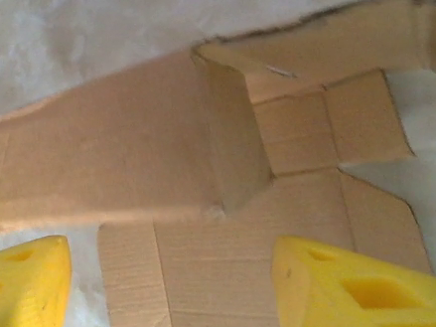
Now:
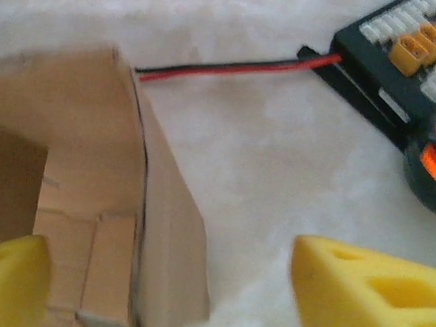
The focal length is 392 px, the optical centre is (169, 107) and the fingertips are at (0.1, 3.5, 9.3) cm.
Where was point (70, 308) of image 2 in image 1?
[331, 166]
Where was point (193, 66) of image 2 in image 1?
out of view
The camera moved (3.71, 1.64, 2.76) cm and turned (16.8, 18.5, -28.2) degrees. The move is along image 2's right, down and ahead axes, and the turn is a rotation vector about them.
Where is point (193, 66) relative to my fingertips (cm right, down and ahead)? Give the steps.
In image 1: out of view, so can't triangulate
Estimated depth ≈ 23.7 cm
Right of the camera = (x − centre x) × depth / focal length = (193 − 169) × 23.7 / 392 = 1.5 cm
Down from the camera = (y − centre y) × depth / focal length = (66 − 107) × 23.7 / 392 = -2.5 cm
Offset = (right, down, depth) − fingertips = (1.5, -2.5, 23.7) − (0.1, 3.5, 9.3) = (1.4, -6.0, 14.4) cm
Would closing now pinch that exact spot? no
